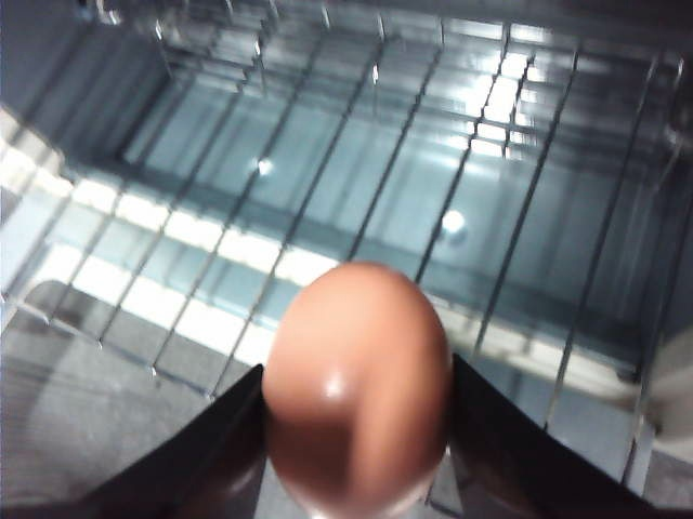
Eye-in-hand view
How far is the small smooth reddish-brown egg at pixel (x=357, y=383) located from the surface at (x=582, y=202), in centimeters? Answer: It's about 16.1 cm.
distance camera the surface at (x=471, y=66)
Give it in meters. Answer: The camera is 0.224 m from the surface at (x=471, y=66).
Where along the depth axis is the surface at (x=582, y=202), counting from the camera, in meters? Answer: Depth: 0.213 m.
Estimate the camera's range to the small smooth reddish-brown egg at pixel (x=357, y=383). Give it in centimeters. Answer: Depth: 9.4 cm.
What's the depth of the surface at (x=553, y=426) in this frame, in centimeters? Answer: Estimated at 18.0 cm.
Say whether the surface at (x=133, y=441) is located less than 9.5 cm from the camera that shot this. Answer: No.
